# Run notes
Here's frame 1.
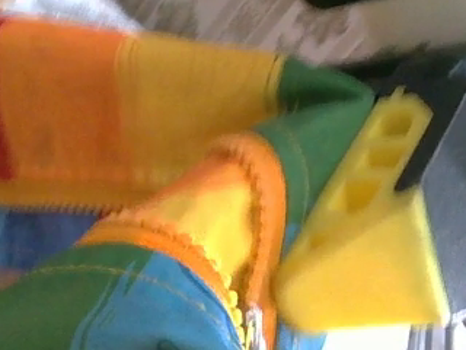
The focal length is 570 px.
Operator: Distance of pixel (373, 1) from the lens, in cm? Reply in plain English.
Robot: It's roughly 17.7 cm from the lens.
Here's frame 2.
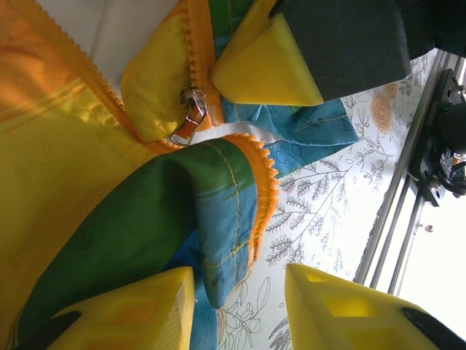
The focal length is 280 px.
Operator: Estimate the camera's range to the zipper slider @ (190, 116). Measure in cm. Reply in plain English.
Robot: I'd estimate 11.7 cm.
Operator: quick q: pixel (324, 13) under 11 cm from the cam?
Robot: Yes.
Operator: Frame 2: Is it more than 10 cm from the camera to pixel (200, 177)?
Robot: No.
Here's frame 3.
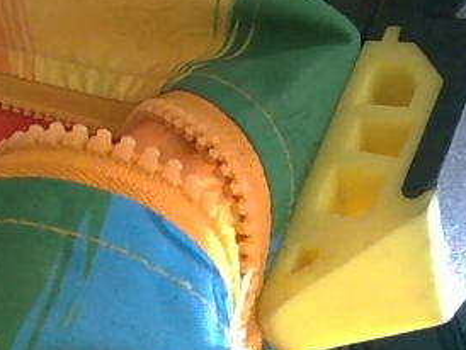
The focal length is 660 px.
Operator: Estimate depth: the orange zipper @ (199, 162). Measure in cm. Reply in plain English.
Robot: I'd say 9.9 cm.
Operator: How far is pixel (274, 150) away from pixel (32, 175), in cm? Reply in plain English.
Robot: It comes to 4.9 cm.
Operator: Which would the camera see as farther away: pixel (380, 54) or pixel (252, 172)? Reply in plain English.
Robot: My answer is pixel (380, 54).
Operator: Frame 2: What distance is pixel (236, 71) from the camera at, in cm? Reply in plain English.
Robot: Looks like 10.0 cm.
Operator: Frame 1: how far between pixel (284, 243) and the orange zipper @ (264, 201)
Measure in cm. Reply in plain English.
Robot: It's about 1.1 cm.
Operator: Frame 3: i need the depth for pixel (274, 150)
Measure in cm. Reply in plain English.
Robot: Estimated at 11.9 cm.
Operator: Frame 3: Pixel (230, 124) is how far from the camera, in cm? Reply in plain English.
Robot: Close to 11.0 cm.
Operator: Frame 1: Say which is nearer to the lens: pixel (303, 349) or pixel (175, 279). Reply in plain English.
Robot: Pixel (175, 279) is nearer the lens.
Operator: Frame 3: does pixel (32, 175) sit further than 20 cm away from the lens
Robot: No.
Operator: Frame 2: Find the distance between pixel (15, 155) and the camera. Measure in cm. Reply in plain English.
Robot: Somewhere near 10.0 cm.
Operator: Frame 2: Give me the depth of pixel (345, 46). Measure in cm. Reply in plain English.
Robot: Somewhere near 8.8 cm.
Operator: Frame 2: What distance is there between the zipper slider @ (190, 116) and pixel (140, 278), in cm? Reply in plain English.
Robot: It's about 6.5 cm.
